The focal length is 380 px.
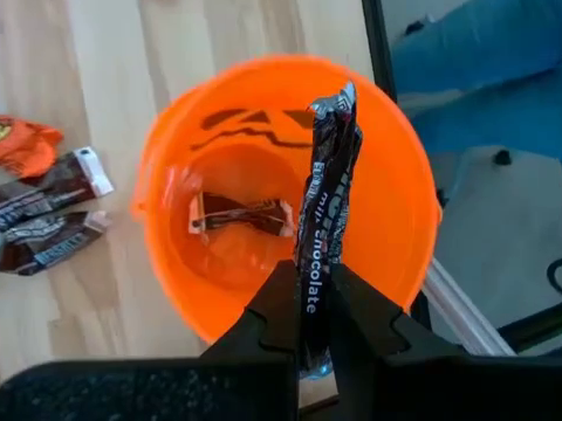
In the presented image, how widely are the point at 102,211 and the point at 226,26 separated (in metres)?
0.162

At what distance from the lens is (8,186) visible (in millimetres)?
220

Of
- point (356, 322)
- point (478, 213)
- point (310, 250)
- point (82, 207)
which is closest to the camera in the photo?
point (356, 322)

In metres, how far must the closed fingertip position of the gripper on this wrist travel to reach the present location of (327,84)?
0.121

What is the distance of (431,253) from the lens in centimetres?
20.2

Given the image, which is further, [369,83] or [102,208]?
[102,208]

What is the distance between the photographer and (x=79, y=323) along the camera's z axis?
0.787ft

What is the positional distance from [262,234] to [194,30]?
0.513 feet

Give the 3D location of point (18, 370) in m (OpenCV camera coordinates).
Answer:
(-0.160, 0.097, 0.226)

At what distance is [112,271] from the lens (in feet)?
0.817

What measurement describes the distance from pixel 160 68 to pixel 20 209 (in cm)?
12.9

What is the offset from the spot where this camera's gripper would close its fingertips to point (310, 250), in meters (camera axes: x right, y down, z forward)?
(-0.002, -0.010, -0.016)

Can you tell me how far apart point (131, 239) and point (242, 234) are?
76mm

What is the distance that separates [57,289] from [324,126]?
0.719ft

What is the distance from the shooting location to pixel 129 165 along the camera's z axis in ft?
0.837

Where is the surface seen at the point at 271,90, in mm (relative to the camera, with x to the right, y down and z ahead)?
(-5, -63, 199)

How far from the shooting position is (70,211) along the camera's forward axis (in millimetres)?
239

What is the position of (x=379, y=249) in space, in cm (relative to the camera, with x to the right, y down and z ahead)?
(5.8, 2.3, 22.4)

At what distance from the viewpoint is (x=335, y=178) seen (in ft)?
0.305

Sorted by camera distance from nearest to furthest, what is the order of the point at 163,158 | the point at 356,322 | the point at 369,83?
the point at 356,322
the point at 163,158
the point at 369,83

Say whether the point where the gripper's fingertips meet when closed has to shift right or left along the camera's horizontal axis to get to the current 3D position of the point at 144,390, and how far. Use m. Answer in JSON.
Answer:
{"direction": "left", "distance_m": 0.022}

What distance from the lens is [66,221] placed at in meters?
0.225

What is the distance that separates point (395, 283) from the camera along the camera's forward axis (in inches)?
8.06

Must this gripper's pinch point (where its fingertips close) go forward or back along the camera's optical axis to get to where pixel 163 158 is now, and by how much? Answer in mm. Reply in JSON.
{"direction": "forward", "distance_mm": 42}

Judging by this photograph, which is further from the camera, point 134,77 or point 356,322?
point 134,77

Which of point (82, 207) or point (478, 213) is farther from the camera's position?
point (478, 213)

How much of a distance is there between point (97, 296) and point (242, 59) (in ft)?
0.652
